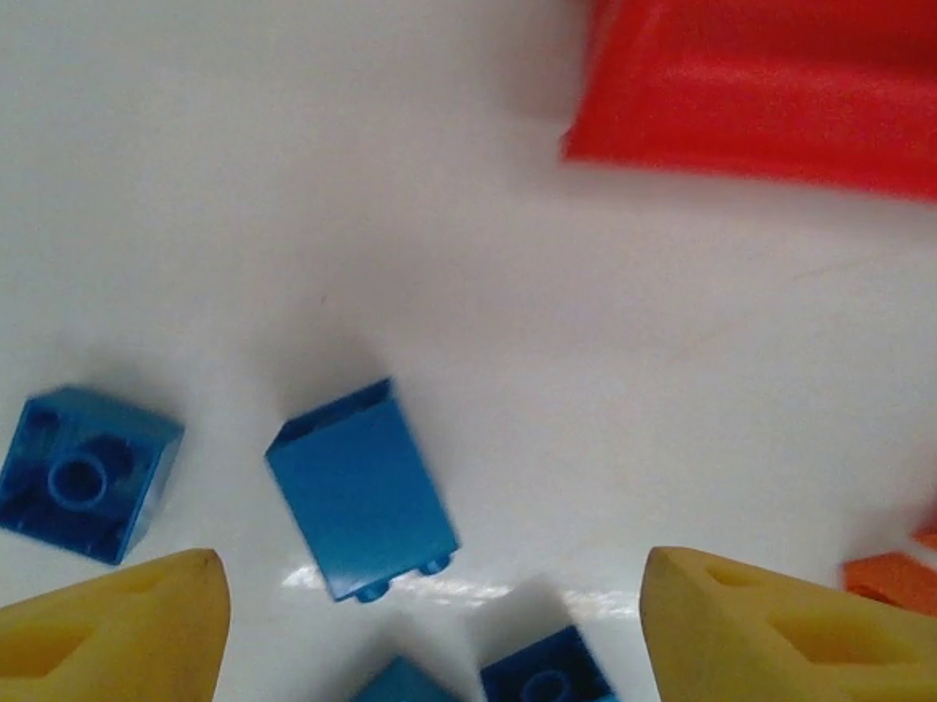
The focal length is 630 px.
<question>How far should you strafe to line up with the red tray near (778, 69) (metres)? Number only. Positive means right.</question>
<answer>0.068</answer>
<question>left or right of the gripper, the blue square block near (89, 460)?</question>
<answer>left</answer>
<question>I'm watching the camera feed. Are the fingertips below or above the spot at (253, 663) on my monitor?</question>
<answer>Above.</answer>
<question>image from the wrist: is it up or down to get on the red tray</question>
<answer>up</answer>
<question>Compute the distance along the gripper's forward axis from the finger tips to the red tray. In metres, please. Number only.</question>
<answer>0.067</answer>
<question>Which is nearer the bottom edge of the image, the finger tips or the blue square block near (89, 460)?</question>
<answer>The finger tips.</answer>
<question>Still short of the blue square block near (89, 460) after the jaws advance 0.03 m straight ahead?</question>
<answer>Yes.</answer>
